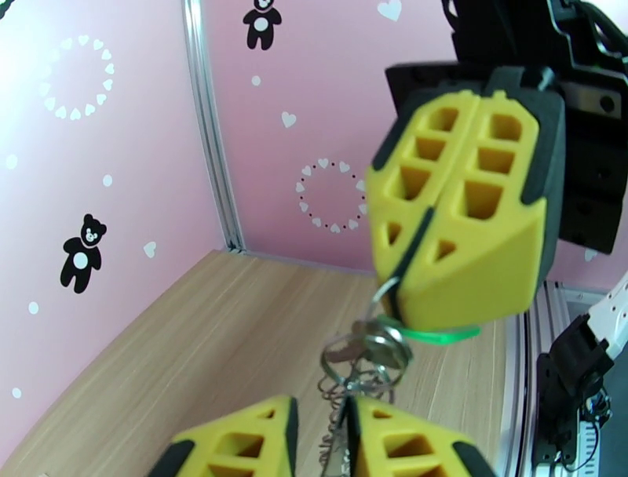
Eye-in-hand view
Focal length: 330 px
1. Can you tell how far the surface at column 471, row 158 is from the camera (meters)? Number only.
0.072
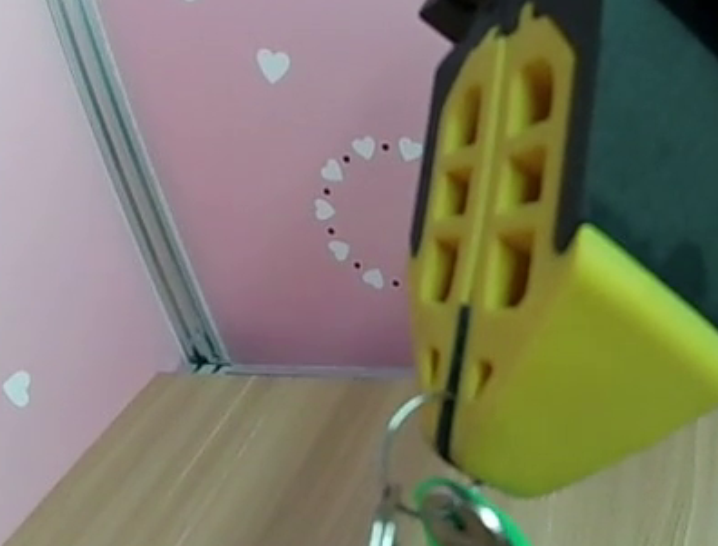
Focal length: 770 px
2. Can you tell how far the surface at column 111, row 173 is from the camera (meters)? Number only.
0.840
